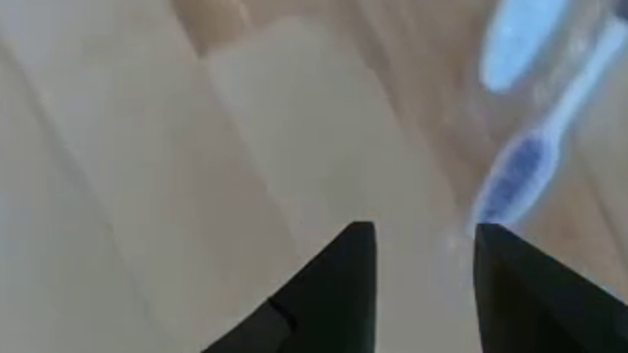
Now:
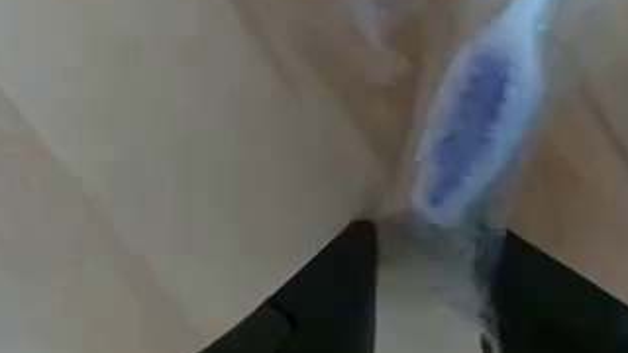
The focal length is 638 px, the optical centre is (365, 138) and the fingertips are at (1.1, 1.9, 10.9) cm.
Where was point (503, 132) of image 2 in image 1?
[532, 187]
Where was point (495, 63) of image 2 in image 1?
[535, 145]
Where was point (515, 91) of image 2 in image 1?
[544, 164]
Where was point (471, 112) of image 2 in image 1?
[516, 172]
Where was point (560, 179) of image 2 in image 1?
[567, 233]
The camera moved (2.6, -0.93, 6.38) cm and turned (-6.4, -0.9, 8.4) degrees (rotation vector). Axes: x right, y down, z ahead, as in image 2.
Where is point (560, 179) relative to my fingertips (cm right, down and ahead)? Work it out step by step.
In image 1: (567, 233)
Lens distortion: small
Without the rotation = (567, 233) rotated by (6.4, 0.9, -8.4) degrees = (583, 131)
Disparity in y = 131 - 179 = -48 px
Pixels from centre = 131 - 138 = -7 px
Depth = (focal length * move down - pixels from centre * move ahead) / disparity = (638 * (-0.93) - (-7) * 6.38) / (-48) = (-593.34 - (-44.66)) / (-48) = -548.68 / (-48) = 11.4 cm
Right of the camera = (x - centre x) * depth / focal length = (560 - 365) * 11.4 / 638 = 3.5 cm
Down from the camera = (y - centre y) * depth / focal length = (179 - 138) * 11.4 / 638 = 0.7 cm
From the fingertips = (right, down, depth) - fingertips = (3.5, 0.7, 11.4) - (1.1, 1.9, 10.9) = (2.4, -1.2, 0.5) cm
Would closing now pinch that exact spot? maybe
